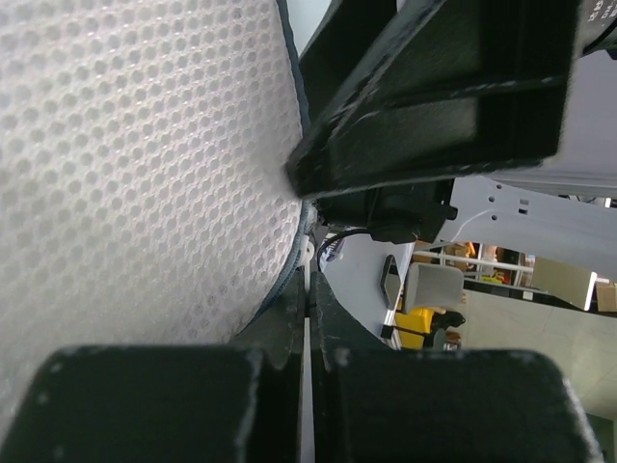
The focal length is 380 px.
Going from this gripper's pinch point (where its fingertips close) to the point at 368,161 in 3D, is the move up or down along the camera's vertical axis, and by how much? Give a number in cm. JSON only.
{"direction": "up", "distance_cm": 3.7}

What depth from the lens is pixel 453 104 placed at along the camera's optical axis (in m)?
0.103

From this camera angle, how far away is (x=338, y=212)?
429 mm

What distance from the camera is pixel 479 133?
10.9 centimetres

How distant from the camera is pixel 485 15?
3.72 inches

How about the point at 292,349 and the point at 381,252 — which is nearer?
the point at 292,349

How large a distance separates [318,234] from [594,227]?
0.899ft

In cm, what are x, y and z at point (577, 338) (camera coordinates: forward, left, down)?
(389.0, -282.9, 112.3)

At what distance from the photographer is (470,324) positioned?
4352 mm

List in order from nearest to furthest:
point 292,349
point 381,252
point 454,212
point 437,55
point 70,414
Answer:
point 70,414 < point 292,349 < point 437,55 < point 454,212 < point 381,252

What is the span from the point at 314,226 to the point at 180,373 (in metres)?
0.409

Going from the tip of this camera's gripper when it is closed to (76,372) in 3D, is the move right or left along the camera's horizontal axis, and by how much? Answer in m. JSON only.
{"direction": "left", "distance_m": 0.019}

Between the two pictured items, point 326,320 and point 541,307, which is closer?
point 326,320

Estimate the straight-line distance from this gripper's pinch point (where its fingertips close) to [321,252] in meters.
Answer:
0.323

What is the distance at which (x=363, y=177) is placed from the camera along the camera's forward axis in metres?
0.105

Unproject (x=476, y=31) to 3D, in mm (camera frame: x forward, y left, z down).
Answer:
(96, -43, -52)

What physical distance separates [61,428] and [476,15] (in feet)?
0.373

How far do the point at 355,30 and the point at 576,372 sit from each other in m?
4.931

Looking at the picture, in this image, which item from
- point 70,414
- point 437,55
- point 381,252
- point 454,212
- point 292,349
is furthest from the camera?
point 381,252

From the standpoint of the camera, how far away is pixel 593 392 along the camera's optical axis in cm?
382.1

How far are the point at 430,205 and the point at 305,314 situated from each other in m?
0.286

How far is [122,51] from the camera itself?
0.320ft

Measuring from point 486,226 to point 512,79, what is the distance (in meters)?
0.272

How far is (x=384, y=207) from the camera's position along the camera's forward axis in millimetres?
382

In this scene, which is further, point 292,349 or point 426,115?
point 426,115

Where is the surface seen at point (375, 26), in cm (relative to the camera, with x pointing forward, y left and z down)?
(15.5, -2.7, -8.5)

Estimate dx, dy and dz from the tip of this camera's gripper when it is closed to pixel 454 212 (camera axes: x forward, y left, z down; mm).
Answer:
(201, -137, -36)
